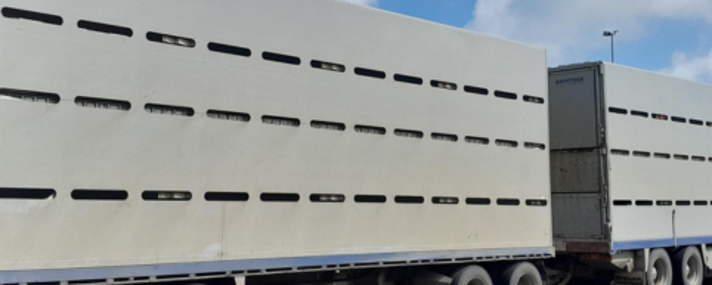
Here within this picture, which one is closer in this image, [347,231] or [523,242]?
[347,231]

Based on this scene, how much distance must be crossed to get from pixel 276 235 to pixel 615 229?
22.5 feet

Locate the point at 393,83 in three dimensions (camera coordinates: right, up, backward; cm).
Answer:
(47, 74, -968)

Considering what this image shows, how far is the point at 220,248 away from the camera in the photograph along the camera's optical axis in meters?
7.80

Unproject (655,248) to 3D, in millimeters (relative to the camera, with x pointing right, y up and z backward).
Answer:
(5356, -1904, -13744)

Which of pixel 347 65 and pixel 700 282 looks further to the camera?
pixel 700 282

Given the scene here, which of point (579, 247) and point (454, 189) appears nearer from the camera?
point (454, 189)

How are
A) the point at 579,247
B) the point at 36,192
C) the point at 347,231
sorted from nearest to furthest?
the point at 36,192 → the point at 347,231 → the point at 579,247

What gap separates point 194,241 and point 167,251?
0.95 ft

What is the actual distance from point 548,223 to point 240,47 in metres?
5.91

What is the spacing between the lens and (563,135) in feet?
44.6

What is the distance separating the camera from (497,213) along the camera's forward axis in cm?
1090

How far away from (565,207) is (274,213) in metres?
6.81

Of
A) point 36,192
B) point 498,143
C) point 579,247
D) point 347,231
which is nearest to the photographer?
point 36,192

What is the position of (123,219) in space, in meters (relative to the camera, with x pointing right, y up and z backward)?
(-2.13, -0.70, -7.17)

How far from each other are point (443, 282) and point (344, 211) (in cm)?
211

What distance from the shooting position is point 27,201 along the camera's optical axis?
665cm

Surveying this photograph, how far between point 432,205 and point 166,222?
12.5 ft

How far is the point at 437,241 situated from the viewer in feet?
33.0

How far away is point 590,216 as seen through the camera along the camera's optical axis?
12986 millimetres

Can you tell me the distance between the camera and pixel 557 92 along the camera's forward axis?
13784 mm

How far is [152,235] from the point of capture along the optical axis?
7.35 meters

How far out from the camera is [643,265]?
1333cm
